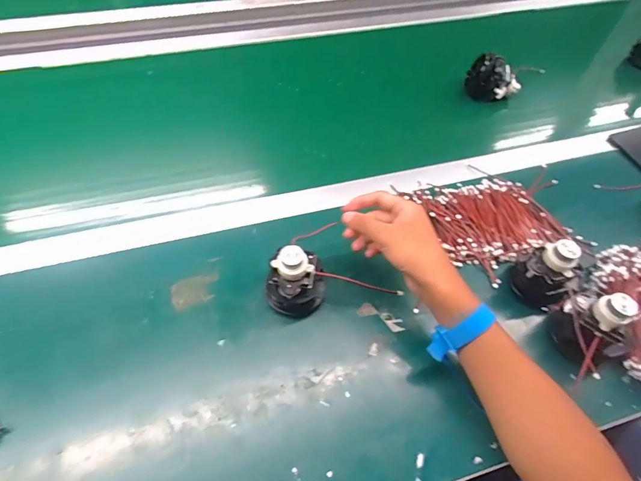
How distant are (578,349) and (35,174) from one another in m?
1.130

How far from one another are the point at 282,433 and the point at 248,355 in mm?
87

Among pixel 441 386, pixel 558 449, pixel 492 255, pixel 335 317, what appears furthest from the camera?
pixel 492 255

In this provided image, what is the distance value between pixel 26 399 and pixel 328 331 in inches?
12.58

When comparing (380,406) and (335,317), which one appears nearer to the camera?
(380,406)

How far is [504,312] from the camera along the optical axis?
0.497 m

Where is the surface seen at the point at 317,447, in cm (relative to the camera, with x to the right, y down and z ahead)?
(-0.3, 20.3, 38.8)

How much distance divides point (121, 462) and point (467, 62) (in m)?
0.792

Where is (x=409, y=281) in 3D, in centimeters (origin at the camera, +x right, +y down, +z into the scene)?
(9.2, 4.2, 40.6)

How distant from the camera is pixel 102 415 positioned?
15.77 inches

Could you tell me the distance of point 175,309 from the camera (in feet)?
1.501

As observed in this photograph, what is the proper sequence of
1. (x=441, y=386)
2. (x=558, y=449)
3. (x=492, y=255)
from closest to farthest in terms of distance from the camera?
(x=558, y=449)
(x=441, y=386)
(x=492, y=255)

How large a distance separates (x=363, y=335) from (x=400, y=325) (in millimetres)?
46

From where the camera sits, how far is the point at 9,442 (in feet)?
1.251

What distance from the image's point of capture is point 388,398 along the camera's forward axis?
0.413 m

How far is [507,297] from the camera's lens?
48.7 centimetres

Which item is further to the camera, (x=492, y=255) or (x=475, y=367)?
(x=492, y=255)

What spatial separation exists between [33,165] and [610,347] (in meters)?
1.148

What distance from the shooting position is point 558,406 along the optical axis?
0.359 metres

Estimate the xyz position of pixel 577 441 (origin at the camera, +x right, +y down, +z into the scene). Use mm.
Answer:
(228, 178, 350)

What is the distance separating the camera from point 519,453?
1.218 feet

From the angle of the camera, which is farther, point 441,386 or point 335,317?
point 335,317

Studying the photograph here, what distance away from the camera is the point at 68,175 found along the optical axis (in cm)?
99.0
